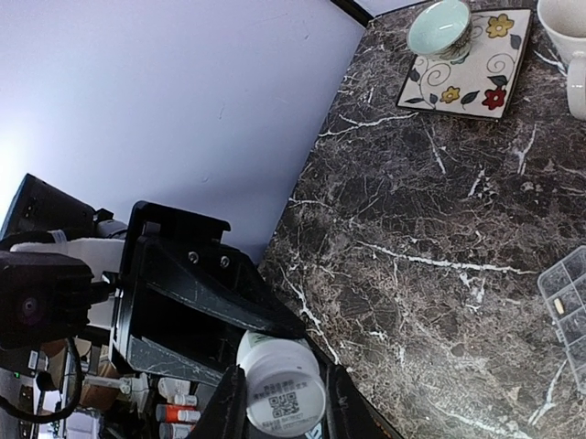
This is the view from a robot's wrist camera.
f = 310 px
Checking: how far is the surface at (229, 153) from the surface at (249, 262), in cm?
About 53.5 centimetres apart.
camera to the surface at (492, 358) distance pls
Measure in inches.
10.1 inches from the camera.
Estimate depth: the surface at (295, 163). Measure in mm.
741 millimetres from the camera.
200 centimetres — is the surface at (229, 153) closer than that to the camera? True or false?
True.
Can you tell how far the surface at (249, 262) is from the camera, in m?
Roughly 0.177 metres.
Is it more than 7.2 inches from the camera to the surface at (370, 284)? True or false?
True.
